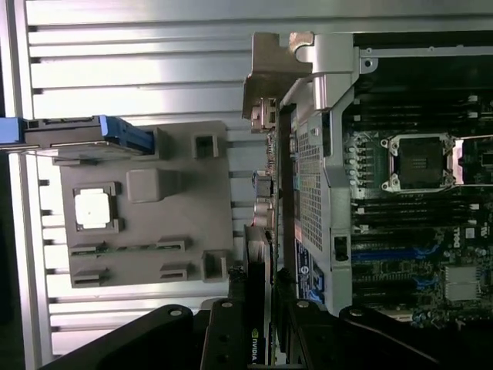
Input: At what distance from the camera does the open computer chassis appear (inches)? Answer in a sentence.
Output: That's 15.2 inches.
